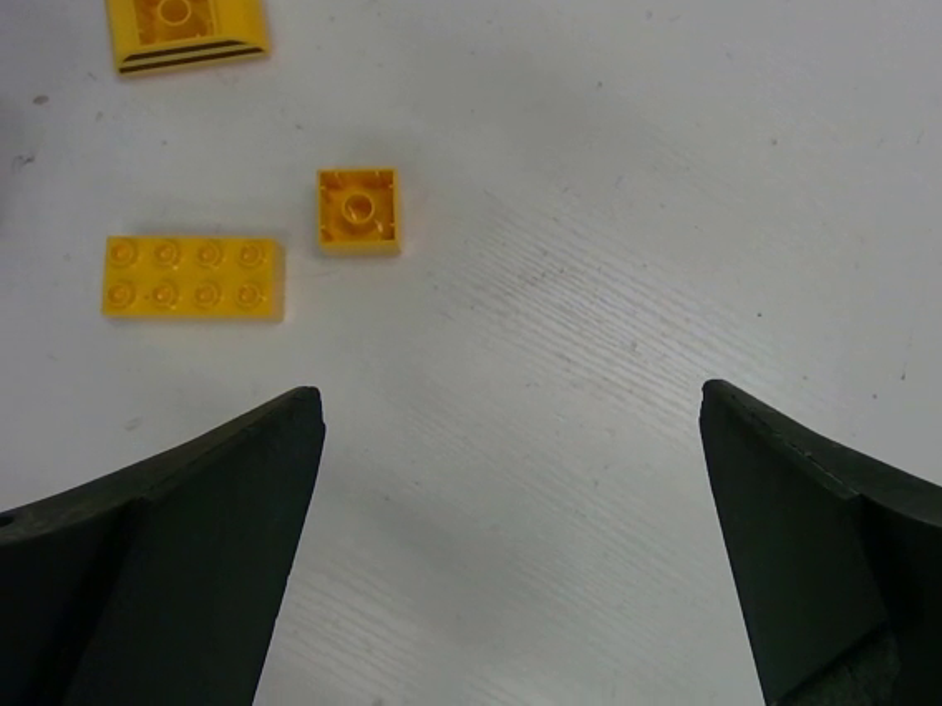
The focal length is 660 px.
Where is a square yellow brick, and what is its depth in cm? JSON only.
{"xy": [359, 201], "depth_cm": 26.7}
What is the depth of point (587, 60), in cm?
30.5
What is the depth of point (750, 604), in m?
0.12
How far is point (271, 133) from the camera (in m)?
0.28
